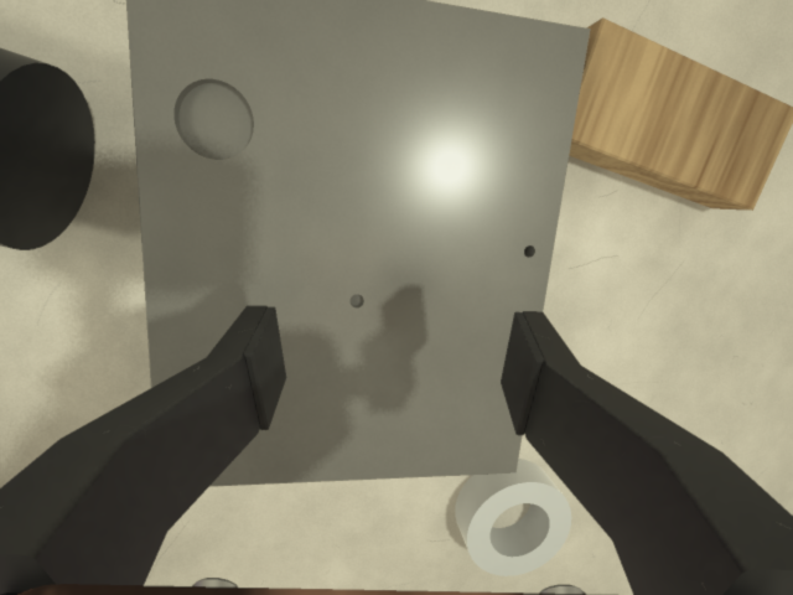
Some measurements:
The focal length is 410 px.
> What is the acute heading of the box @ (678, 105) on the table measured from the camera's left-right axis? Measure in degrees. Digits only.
17
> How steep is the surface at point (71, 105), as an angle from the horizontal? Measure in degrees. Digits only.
90
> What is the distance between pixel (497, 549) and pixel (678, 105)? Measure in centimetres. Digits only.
22
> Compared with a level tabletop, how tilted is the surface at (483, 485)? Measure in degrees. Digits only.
90
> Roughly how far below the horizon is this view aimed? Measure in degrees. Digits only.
73
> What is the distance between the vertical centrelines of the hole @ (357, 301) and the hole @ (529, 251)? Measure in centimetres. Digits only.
7
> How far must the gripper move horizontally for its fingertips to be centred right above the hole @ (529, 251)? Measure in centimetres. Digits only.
6
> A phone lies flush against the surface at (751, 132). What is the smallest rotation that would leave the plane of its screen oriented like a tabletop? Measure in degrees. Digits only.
0
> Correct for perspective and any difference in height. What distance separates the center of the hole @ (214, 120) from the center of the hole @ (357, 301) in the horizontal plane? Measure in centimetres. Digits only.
7
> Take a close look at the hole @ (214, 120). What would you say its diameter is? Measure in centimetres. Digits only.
2
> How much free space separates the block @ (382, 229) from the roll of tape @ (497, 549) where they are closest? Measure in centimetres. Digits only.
2
